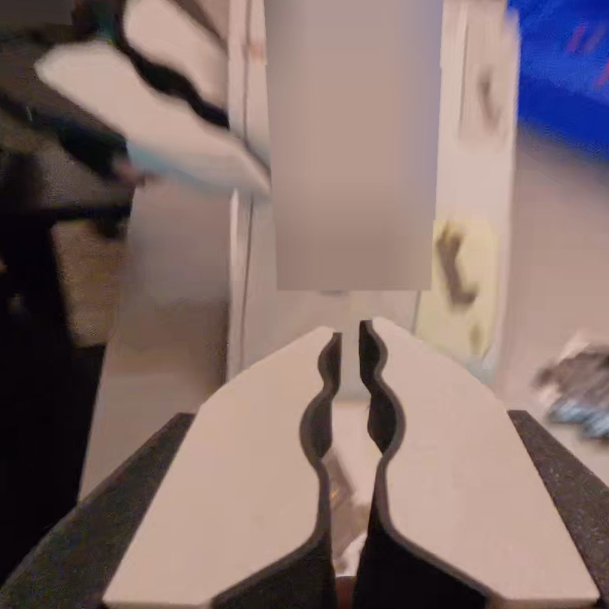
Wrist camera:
The surface at 213,289 sits 29.4 centimeters from the camera.
Looking through the camera, the surface at 431,453 is about 8.1 centimeters away.
The camera is separated from the surface at 208,59 by 22.4 centimeters.
